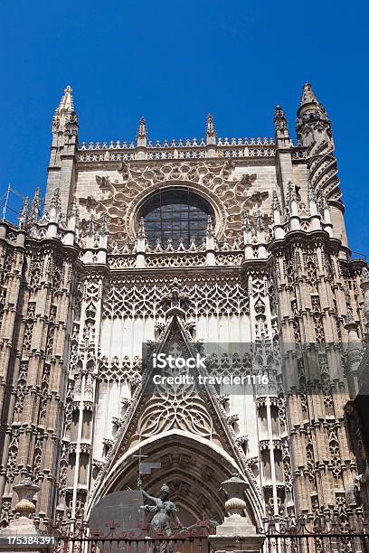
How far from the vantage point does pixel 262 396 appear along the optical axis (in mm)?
16453

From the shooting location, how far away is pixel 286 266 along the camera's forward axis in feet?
59.1

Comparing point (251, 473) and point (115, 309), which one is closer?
point (251, 473)

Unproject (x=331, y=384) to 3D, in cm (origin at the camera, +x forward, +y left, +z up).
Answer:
(1573, -352, -259)

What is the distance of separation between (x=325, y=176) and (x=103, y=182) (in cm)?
728

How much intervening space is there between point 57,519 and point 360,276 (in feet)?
34.2

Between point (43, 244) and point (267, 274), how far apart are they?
6.30m

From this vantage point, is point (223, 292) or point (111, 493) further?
point (223, 292)

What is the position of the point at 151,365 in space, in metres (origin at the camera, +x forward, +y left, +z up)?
(17.52, 0.88, -2.37)

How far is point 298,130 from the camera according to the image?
77.4 feet

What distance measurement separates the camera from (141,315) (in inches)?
733

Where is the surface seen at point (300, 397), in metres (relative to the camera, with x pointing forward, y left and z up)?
(15.88, -2.81, -2.92)

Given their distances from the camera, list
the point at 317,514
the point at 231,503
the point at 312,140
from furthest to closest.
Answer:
the point at 312,140, the point at 317,514, the point at 231,503

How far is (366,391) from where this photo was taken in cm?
1498

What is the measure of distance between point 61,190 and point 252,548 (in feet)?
46.4

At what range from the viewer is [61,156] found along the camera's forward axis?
2188cm

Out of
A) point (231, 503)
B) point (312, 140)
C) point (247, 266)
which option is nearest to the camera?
point (231, 503)

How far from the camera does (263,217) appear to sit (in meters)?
20.6

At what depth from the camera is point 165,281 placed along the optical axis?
19.1 m

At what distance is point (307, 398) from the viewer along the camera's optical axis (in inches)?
617

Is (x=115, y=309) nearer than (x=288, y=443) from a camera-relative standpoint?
No

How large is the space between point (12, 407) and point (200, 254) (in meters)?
7.04

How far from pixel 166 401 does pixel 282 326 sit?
3584mm
